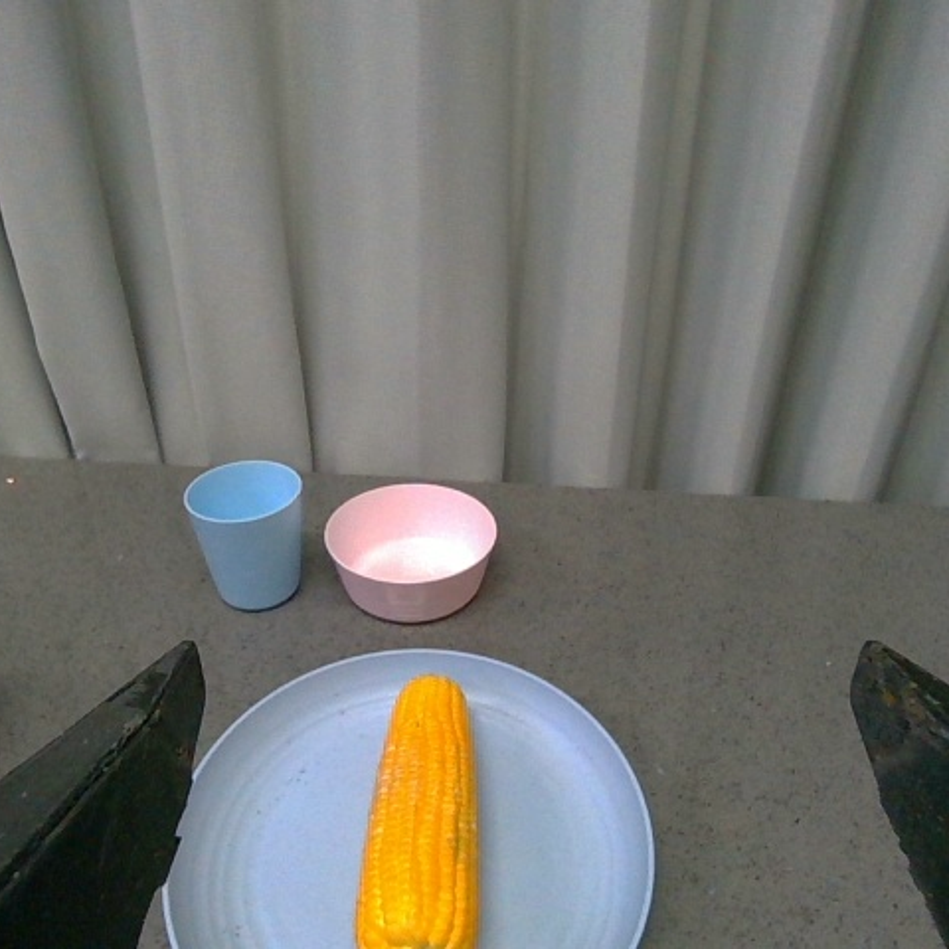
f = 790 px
To stack the corn on top of the cup, which way across the picture must the corn be moved, right or left?

left

To get the cup out of the picture by the shortest sideways route, do I slide it right or left?

left

If an ultrasonic sensor beside the lens pinged both, which echo would return last: the corn or the cup?

the cup

